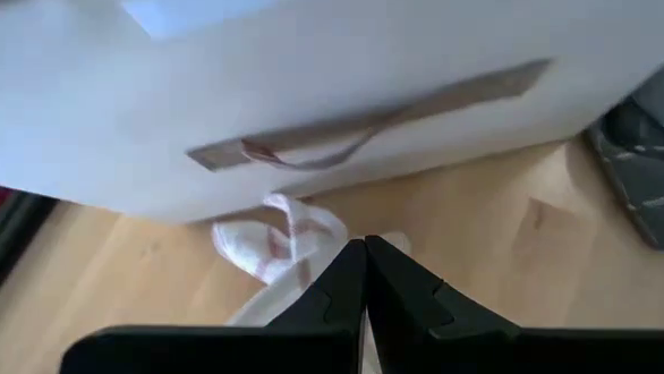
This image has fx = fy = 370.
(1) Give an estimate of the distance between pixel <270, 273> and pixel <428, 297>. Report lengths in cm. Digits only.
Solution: 19.3
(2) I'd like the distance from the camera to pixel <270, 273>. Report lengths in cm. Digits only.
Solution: 24.6
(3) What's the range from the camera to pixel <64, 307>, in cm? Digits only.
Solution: 28.1
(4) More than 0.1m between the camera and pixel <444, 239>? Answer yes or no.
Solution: Yes
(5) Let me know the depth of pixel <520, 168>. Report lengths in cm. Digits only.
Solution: 25.3
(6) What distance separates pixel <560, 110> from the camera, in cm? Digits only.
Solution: 19.9
